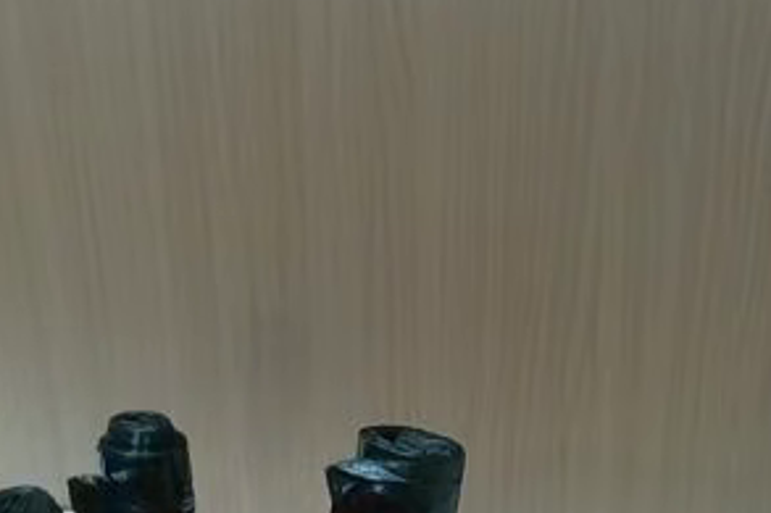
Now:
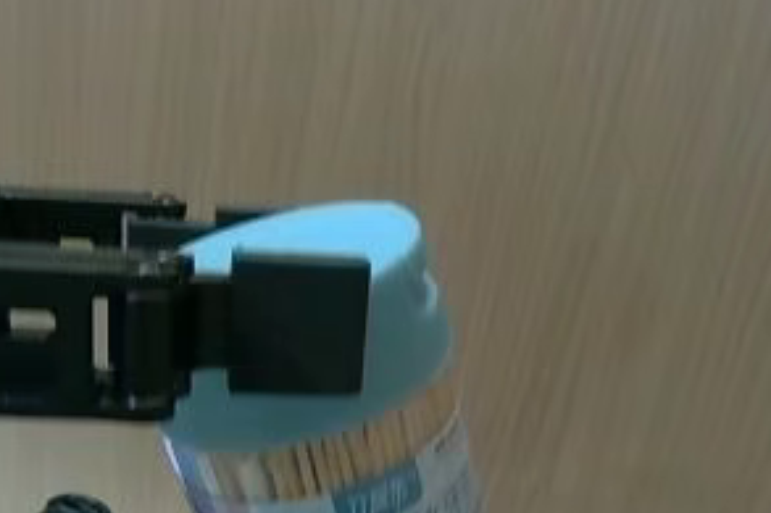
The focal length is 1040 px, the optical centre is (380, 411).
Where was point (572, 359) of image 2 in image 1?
[591, 224]
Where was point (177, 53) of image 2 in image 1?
[168, 14]
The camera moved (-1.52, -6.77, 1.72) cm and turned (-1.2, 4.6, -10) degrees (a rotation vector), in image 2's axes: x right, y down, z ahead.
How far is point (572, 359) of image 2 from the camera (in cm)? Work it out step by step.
In image 1: (591, 224)
Lens distortion: small
Corrected for the turn = (591, 224) rotated by (1.2, -4.6, 10) degrees = (537, 236)
Disparity in y = 236 − 359 = -123 px
Pixels from centre = 236 − 411 = -175 px
Depth = (focal length × move down − pixels from centre × move ahead) / disparity = (1040 × (-6.77) − (-175) × 1.72) / (-123) = (-7040.8 − (-301)) / (-123) = -6739.8 / (-123) = 54.8 cm
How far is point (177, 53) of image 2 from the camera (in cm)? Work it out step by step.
In image 1: (168, 14)
Lens distortion: small
Corrected for the turn = (168, 14) rotated by (1.2, -4.6, 10) degrees = (154, -57)
Disparity in y = -57 − 53 = -110 px
Pixels from centre = -57 − 411 = -468 px
Depth = (focal length × move down − pixels from centre × move ahead) / disparity = (1040 × (-6.77) − (-468) × 1.72) / (-110) = (-7040.8 − (-804.96)) / (-110) = -6235.84 / (-110) = 56.7 cm
